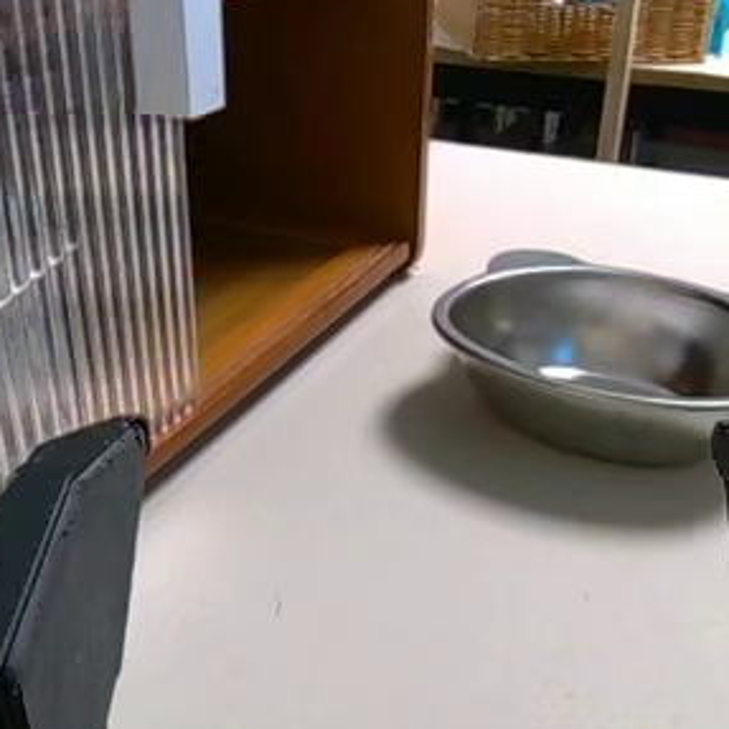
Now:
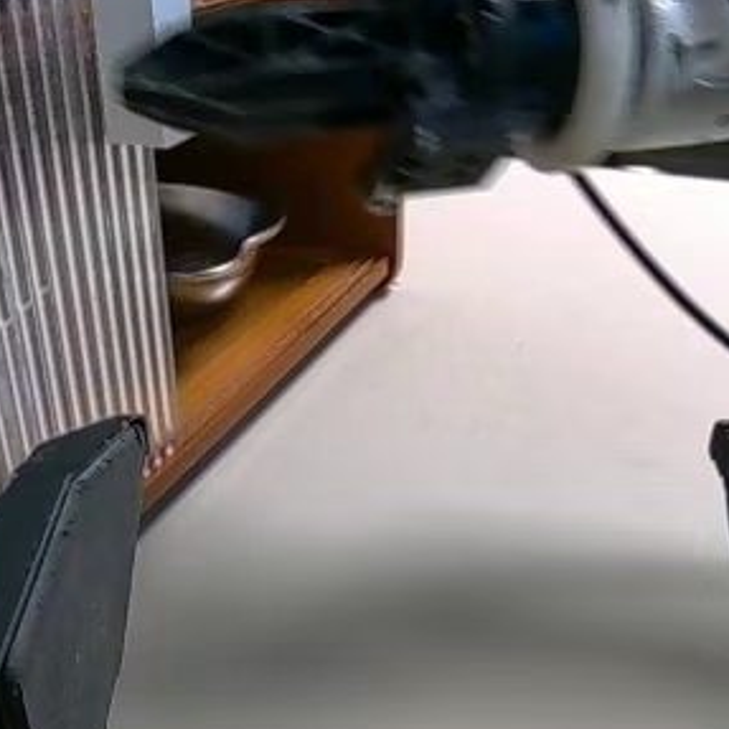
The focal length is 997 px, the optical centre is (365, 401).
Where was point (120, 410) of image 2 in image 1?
[142, 370]
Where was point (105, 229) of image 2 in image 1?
[134, 193]
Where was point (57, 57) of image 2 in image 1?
[93, 30]
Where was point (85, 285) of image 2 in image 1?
[113, 247]
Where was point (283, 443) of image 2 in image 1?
[298, 411]
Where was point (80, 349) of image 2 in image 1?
[106, 307]
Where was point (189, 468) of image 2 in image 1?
[207, 428]
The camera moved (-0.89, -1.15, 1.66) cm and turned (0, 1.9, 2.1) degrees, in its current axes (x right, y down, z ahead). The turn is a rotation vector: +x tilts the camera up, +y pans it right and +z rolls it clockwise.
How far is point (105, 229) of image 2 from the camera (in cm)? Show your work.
Match in image 1: (134, 193)
Lens distortion: small
Corrected for the turn = (134, 193) rotated by (0, -1.9, -2.1) degrees = (91, 201)
Parallax in y = 201 − 229 = -28 px
Pixels from centre = 201 − 401 = -200 px
Depth = (focal length × move down − pixels from centre × move ahead) / parallax = (997 × (-1.15) − (-200) × 1.66) / (-28) = (-1146.55 − (-332)) / (-28) = -814.55 / (-28) = 29.1 cm
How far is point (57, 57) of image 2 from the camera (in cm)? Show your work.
Match in image 1: (93, 30)
Lens distortion: small
Corrected for the turn = (93, 30) rotated by (0, -1.9, -2.1) degrees = (44, 37)
Parallax in y = 37 − 57 = -20 px
Pixels from centre = 37 − 401 = -364 px
Depth = (focal length × move down − pixels from centre × move ahead) / parallax = (997 × (-1.15) − (-364) × 1.66) / (-20) = (-1146.55 − (-604.24)) / (-20) = -542.31 / (-20) = 27.1 cm
